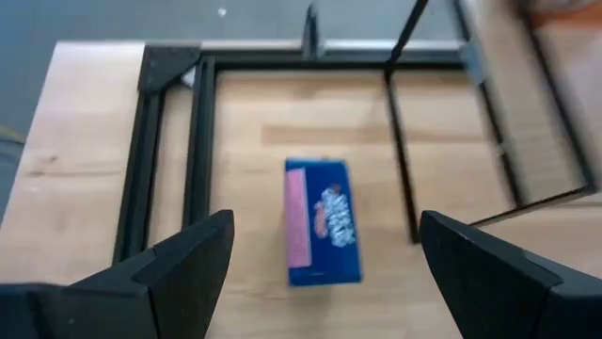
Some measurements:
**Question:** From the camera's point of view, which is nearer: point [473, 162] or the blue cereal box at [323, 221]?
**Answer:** blue cereal box at [323, 221]

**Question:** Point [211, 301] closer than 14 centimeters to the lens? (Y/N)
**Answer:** Y

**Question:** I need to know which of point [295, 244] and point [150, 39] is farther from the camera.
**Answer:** point [150, 39]

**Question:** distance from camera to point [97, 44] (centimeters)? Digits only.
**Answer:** 35.4

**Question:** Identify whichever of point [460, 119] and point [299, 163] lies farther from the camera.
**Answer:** point [460, 119]

